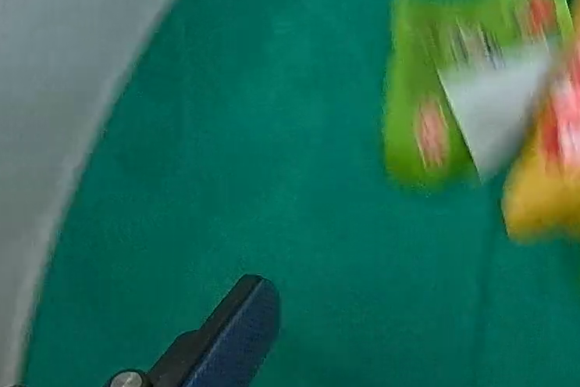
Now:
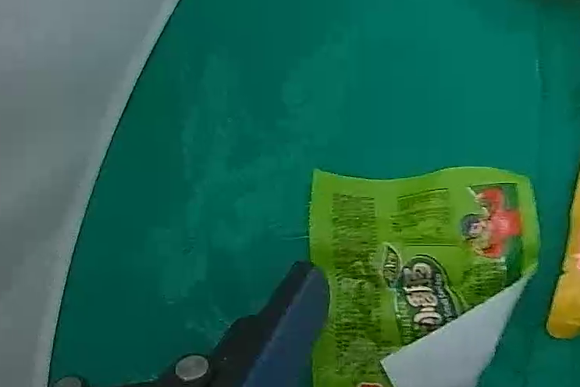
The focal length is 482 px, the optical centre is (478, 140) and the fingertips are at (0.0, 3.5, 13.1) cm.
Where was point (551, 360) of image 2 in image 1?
[516, 268]
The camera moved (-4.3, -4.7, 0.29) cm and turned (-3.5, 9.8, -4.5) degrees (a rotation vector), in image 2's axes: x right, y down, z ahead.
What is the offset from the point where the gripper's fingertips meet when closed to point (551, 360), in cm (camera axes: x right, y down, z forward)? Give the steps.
In image 1: (516, 268)
Lens distortion: too large to triangulate
Depth by eye ≈ 15.5 cm
Right of the camera ≈ 2.5 cm
Down from the camera ≈ 7.7 cm
From the fingertips = (right, down, depth) - fingertips = (2.5, 7.7, 15.5) - (0.0, 3.5, 13.1) = (2.5, 4.2, 2.4) cm
Between the fingers? no
